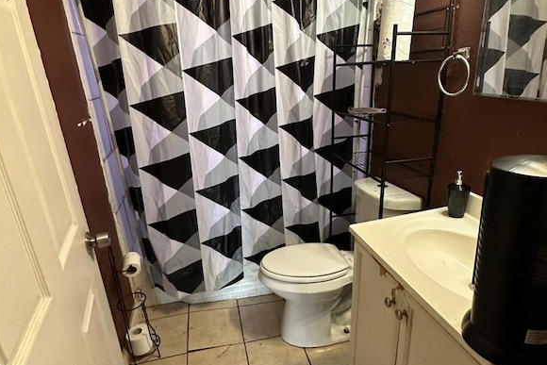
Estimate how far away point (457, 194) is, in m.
1.20
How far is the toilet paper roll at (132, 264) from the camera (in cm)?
142.2
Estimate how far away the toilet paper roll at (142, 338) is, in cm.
164.5
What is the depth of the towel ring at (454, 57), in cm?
120.6
